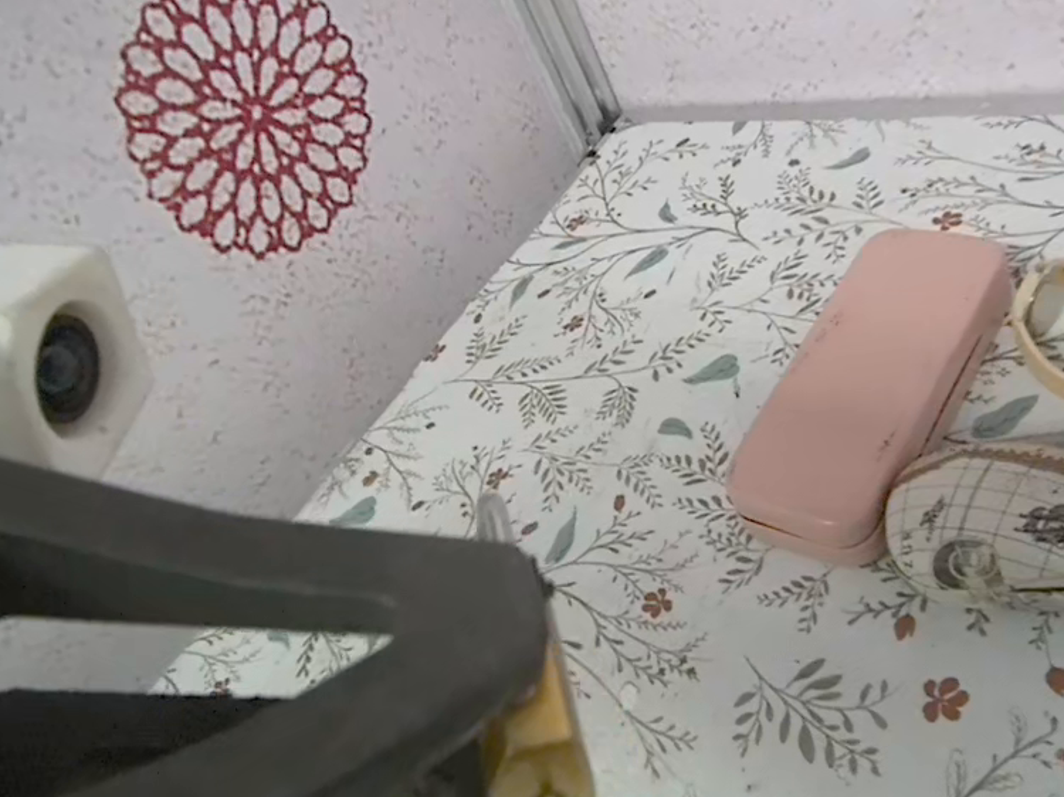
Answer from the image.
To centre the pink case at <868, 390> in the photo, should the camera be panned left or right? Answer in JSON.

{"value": "right"}

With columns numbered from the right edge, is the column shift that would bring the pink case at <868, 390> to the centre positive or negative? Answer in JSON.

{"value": "positive"}

